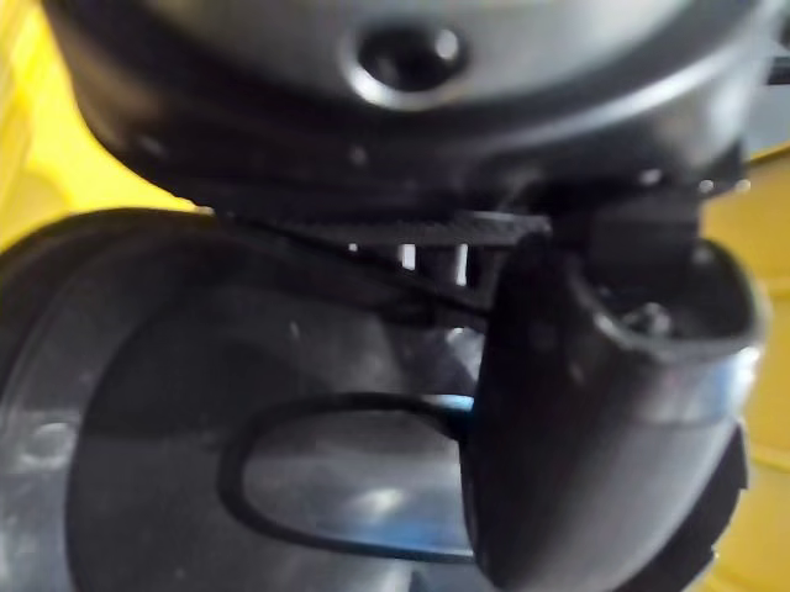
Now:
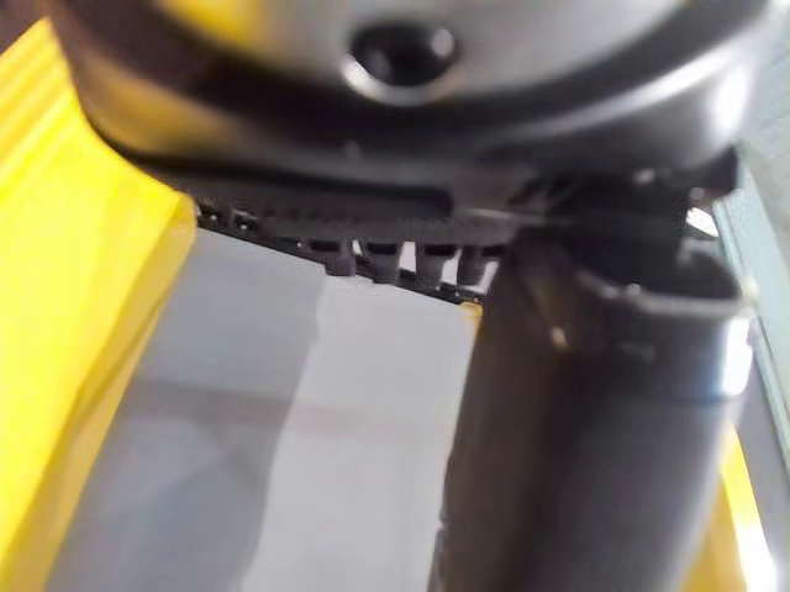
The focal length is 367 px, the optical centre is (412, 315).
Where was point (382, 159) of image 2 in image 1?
moved
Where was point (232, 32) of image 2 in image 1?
moved
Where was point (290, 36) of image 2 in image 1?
moved
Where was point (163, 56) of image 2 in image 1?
on the gripper
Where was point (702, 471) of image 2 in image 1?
moved
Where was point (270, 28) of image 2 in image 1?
moved
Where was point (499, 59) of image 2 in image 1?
moved
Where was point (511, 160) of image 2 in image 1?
on the gripper
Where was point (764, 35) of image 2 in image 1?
on the gripper
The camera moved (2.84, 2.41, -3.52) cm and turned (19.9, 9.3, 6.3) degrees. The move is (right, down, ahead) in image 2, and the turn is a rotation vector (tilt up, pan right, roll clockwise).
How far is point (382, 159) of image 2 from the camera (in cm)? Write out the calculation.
Same point in image 1: it moved, so can't triangulate
Depth: about 4.9 cm
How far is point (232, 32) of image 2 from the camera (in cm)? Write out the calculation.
Same point in image 1: it moved, so can't triangulate
Depth: about 4.1 cm
